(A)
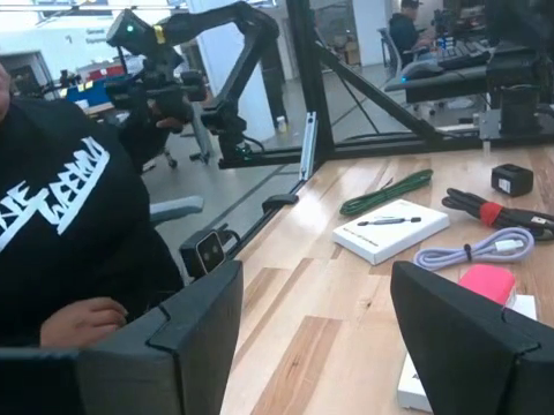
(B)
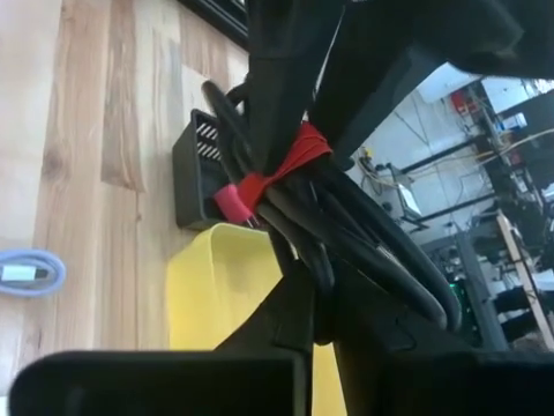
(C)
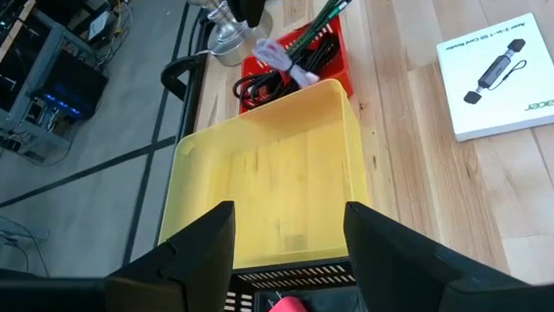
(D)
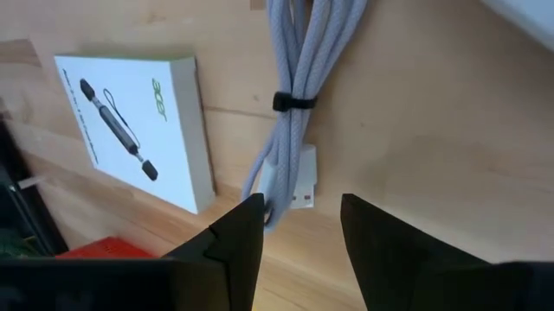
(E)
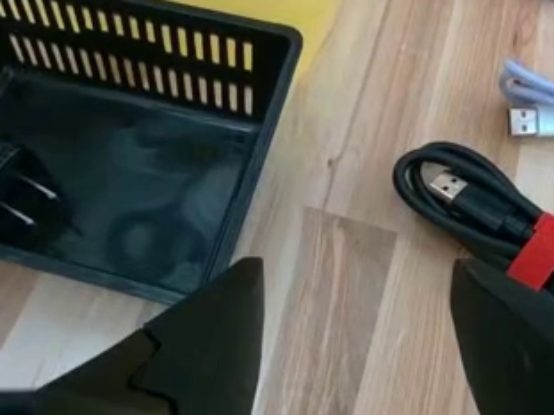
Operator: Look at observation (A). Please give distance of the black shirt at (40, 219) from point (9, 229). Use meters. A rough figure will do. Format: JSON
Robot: {"value_m": 0.03}
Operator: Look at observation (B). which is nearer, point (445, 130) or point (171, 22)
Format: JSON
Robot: {"value": "point (171, 22)"}
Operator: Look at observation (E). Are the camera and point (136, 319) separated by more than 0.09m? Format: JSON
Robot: {"value": true}
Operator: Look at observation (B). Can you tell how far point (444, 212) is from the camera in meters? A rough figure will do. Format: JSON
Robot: {"value_m": 3.26}
